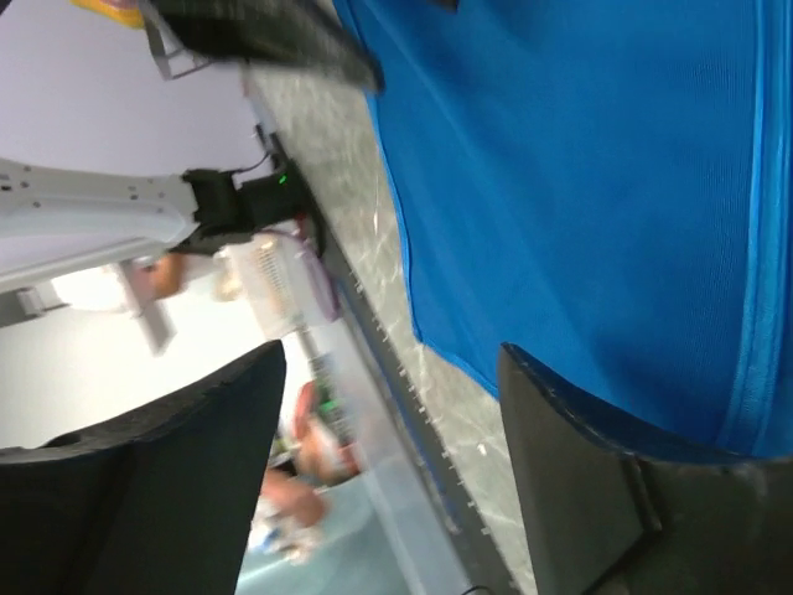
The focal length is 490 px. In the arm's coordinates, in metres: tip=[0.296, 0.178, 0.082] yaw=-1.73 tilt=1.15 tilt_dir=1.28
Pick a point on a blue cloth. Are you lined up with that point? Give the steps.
Blue cloth: pixel (587, 151)
Spot straight below the gripper: (572, 291)
Error right in the picture ≈ -0.010 m (measured parallel to the ground, though from here the point appears right of the landing spot)
Error up in the picture ≈ 0.048 m
Picture right, in the arm's axes = (cos(yaw), sin(yaw)) = (cos(-1.73), sin(-1.73)) = (-0.159, -0.987)
Picture up, in the arm's axes = (-sin(yaw), cos(yaw)) = (0.987, -0.159)
Move = error right · picture right + error up · picture up = -0.010 · (-0.159, -0.987) + 0.048 · (0.987, -0.159) = (0.049, 0.002) m
Goal = tip + move = (0.296, 0.178) + (0.049, 0.002) = (0.345, 0.180) m
Distance to move = √(0.049² + 0.002²) = 0.049 m
Lined up (within 0.02 m)? 0.049 ≥ 0.02, so no
